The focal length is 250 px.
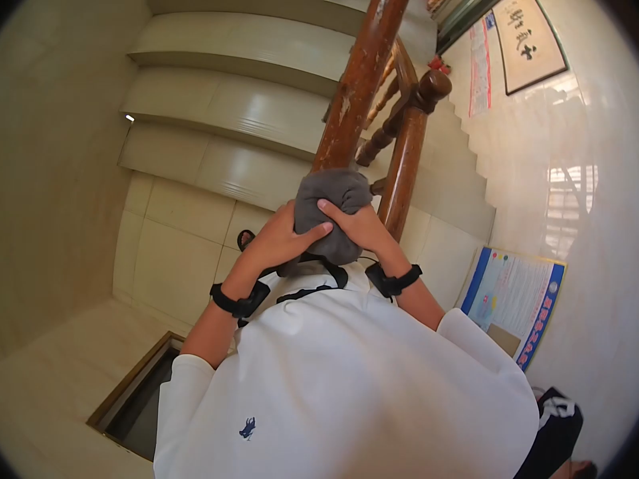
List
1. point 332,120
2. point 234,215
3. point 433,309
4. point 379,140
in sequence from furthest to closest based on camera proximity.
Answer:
point 234,215
point 379,140
point 332,120
point 433,309

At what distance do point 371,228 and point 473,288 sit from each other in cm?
152.4

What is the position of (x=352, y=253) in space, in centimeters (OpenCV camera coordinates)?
(5.6, 2.4, 40.9)

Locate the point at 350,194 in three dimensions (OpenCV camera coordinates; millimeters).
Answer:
(50, -71, 382)

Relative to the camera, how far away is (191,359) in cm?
31.9

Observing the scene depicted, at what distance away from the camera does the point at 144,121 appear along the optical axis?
1.02 metres

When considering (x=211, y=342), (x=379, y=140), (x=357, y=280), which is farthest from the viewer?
(x=379, y=140)

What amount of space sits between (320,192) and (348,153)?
0.538 feet

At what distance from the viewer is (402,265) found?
39.4 centimetres

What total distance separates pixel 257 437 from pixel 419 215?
5.160 feet

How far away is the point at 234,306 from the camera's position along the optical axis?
35.3 cm

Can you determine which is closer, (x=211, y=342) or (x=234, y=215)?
(x=211, y=342)

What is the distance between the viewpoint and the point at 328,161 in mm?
499

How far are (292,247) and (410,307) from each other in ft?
0.72

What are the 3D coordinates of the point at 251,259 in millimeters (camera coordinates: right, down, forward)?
(-102, 31, 358)

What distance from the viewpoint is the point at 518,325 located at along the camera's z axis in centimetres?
98.1

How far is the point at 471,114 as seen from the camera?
1.88 metres

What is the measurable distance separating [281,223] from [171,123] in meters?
1.19

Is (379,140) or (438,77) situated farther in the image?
(379,140)

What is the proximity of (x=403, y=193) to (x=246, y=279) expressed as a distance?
1.587 ft

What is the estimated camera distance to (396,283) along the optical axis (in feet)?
1.30

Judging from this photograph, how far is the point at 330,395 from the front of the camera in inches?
8.90
